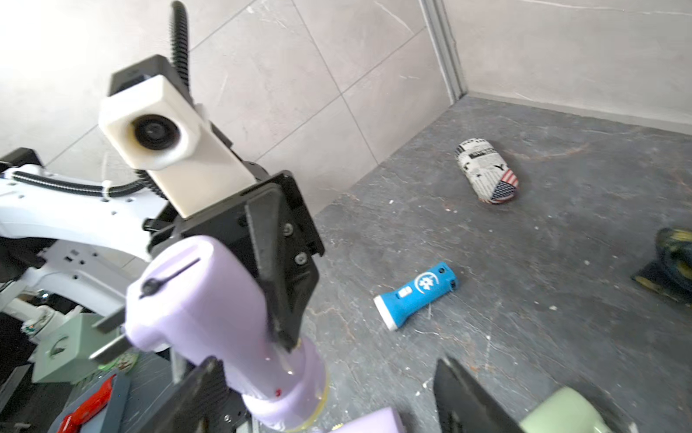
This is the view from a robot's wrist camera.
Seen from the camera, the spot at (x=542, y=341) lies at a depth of 0.34 meters.
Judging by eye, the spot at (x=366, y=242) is 0.59 meters from the camera.
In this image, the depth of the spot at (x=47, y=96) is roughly 0.52 meters.
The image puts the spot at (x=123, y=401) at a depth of 0.61 meters.
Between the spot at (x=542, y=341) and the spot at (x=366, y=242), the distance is 0.32 meters.
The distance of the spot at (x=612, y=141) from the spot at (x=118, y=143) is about 0.60 meters.
